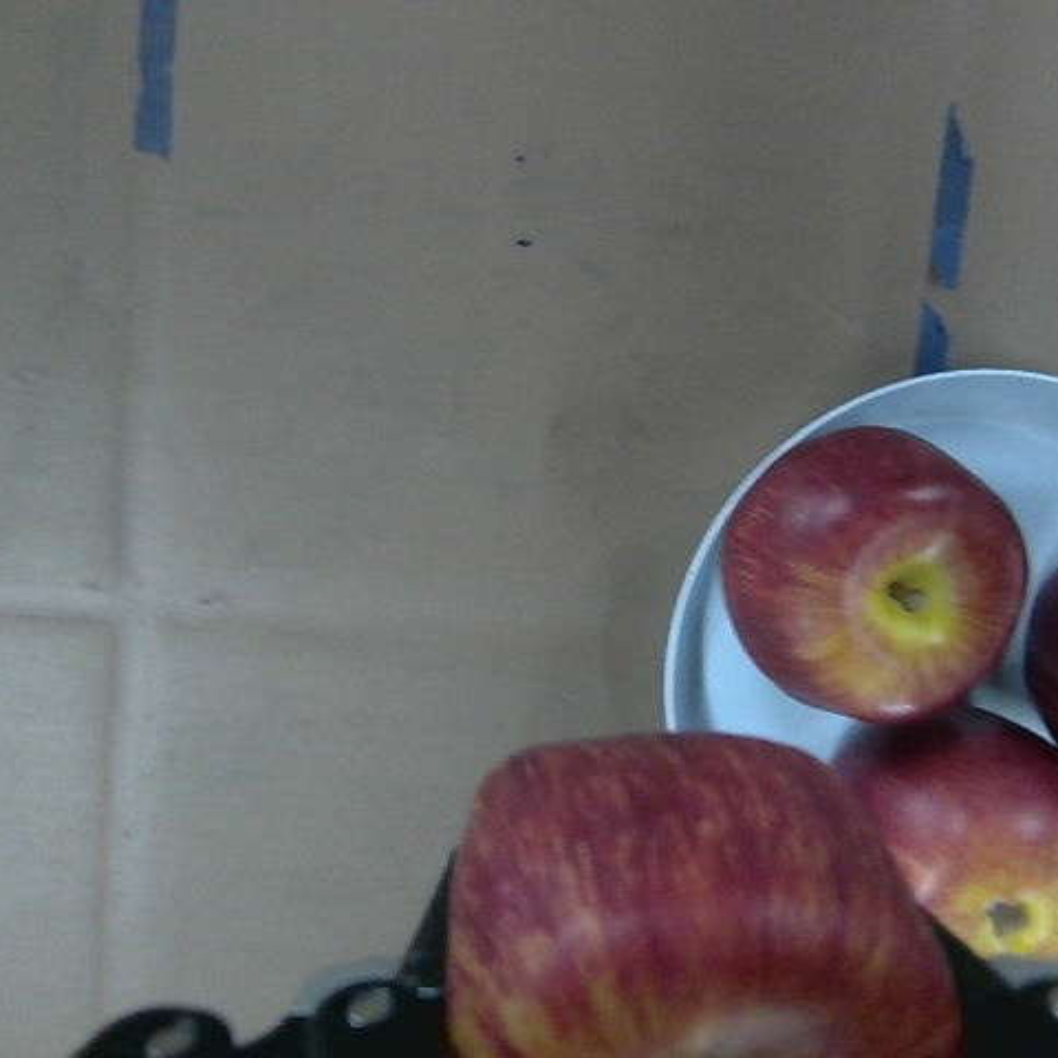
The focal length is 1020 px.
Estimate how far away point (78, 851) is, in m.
0.322
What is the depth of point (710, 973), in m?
0.107
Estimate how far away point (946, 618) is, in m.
0.253
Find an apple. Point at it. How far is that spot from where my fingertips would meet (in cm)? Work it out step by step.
Where the fingertips would meet: pixel (660, 900), depth ~ 16.0 cm
Apple: pixel (684, 893), depth ~ 11.2 cm
Ahead = object depth - fingertip depth = 11.2 - 16.0 = -4.8 cm
Right of the fingertips ~ -0.1 cm
Down from the fingertips ~ -1.8 cm
Total distance = sqrt(ahead**2 + right**2 + down**2) = sqrt((-4.8)**2 + (-0.1)**2 + (-1.8)**2) = 5.1 cm
